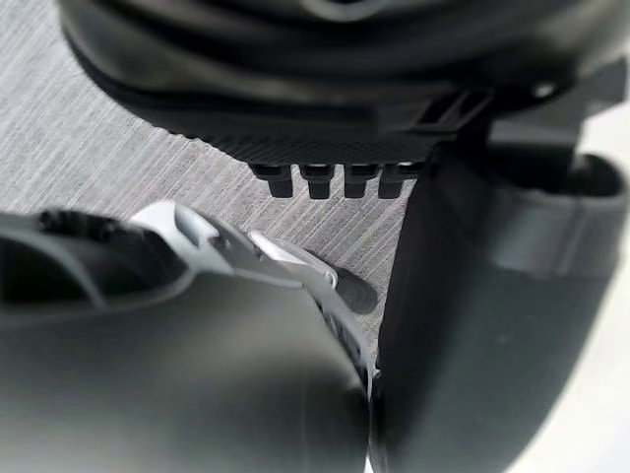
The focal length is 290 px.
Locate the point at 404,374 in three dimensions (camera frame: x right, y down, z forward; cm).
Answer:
(1.5, 2.5, 6.0)

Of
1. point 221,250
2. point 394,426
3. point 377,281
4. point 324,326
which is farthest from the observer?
point 377,281

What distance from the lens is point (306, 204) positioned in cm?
59.5

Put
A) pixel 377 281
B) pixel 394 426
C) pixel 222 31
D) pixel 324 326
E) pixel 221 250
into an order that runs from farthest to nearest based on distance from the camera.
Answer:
pixel 377 281 > pixel 221 250 > pixel 324 326 > pixel 394 426 > pixel 222 31

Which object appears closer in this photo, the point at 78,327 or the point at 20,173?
the point at 78,327

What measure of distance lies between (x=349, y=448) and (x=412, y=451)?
0.57 inches

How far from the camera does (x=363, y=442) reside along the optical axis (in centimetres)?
7.3

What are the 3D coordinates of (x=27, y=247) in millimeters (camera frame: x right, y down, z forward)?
(-54, -1, 51)

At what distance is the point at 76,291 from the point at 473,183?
0.232 ft

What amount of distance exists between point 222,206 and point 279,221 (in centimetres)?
12.3

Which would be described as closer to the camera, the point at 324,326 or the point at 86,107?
the point at 324,326

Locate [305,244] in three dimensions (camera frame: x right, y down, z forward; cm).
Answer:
(-4.8, -1.3, 59.7)

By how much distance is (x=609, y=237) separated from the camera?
3.8cm

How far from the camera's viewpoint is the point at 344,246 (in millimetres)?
589

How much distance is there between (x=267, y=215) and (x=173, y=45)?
22.39 inches

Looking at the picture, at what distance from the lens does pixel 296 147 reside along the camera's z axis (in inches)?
2.76

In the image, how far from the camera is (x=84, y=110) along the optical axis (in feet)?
2.071

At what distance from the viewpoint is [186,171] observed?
615 mm

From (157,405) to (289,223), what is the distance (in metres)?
0.559

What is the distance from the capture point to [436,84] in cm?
4.6

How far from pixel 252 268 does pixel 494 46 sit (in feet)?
0.444

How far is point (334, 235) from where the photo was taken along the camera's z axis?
0.591 meters

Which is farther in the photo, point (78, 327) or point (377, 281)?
point (377, 281)
